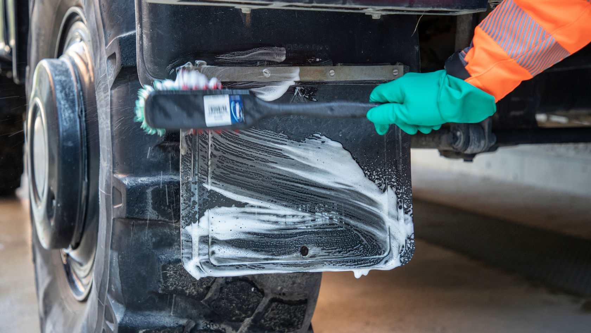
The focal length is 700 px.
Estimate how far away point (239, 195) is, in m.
1.119
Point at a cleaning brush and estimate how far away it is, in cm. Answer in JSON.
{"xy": [221, 106], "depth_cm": 102.1}
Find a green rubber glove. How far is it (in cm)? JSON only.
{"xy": [428, 102], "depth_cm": 106.9}
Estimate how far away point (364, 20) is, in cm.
110.3
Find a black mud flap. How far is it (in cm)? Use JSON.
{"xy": [296, 198], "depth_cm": 113.9}
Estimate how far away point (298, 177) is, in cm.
113.7
